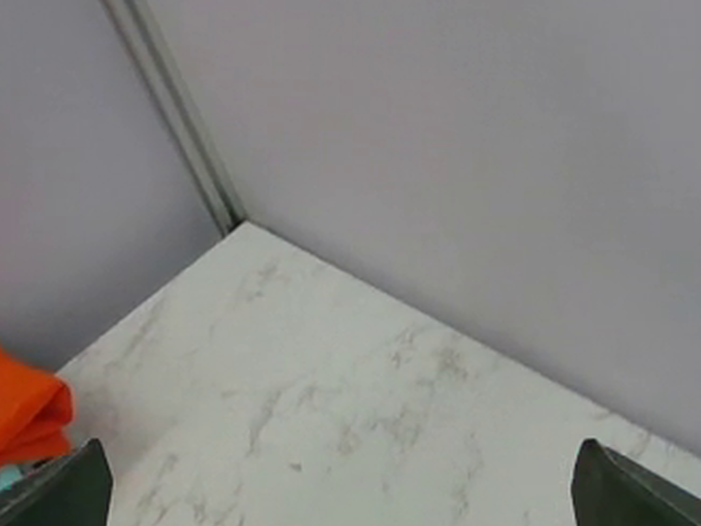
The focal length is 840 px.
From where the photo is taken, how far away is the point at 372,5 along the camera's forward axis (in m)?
0.517

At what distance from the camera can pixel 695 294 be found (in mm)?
452

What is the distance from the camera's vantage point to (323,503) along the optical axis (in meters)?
0.592

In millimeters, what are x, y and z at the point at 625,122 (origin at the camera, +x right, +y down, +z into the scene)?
(135, -68, 420)

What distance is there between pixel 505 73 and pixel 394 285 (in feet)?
0.982

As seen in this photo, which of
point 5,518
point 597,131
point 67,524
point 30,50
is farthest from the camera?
point 30,50

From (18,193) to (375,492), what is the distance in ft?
1.439

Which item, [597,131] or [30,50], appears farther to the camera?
[30,50]

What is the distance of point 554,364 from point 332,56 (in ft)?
0.882

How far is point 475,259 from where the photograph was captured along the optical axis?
605 mm

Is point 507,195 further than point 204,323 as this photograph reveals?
No

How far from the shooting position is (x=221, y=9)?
2.179 ft

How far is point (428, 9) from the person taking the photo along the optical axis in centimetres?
48.1

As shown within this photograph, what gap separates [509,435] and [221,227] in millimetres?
448

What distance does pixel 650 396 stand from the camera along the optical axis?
0.541m

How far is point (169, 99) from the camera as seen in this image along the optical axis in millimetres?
823

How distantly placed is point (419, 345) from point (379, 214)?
11.0cm

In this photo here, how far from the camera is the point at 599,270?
19.83 inches

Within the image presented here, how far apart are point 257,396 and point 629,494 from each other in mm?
590

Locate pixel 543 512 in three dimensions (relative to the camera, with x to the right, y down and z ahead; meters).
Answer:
(0.128, 0.164, 0.536)

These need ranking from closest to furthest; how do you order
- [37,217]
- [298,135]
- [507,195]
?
[507,195] → [298,135] → [37,217]

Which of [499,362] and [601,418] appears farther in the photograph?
[499,362]

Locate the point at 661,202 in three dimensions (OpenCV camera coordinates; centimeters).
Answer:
(15.9, -3.0, 43.2)
